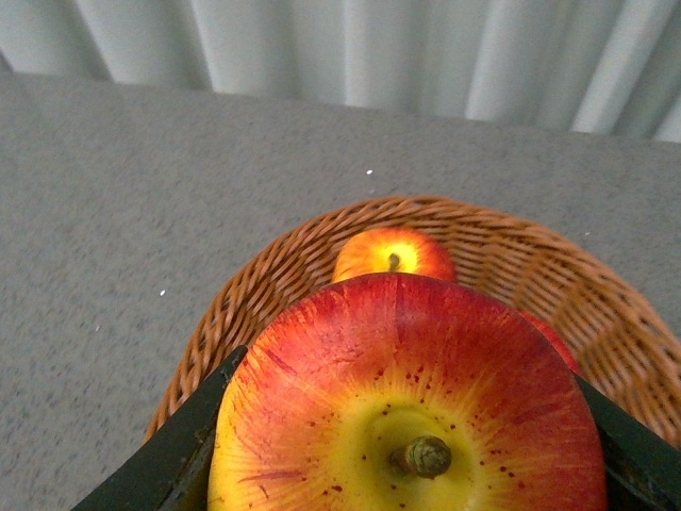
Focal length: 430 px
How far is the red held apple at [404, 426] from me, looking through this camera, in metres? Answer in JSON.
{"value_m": 0.066}
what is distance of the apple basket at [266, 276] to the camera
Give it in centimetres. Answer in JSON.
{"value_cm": 24.2}
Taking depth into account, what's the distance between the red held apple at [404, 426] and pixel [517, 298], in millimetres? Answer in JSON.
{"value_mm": 216}
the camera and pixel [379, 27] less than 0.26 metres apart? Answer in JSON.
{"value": false}
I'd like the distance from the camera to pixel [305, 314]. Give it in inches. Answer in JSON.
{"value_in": 2.8}
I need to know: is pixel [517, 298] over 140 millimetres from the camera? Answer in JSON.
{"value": true}
